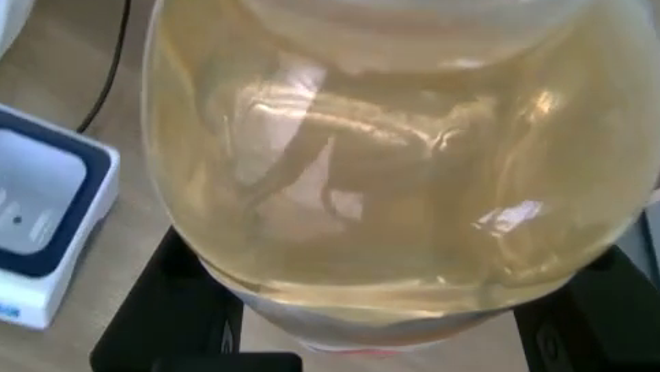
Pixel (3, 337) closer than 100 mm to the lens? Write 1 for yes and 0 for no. 0
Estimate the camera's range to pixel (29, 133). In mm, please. 284 mm.
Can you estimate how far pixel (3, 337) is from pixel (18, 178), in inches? 4.3 in.
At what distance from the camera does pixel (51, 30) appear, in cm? 40.9 cm.
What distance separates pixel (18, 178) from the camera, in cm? 27.4 cm.
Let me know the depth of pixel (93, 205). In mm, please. 285 mm.
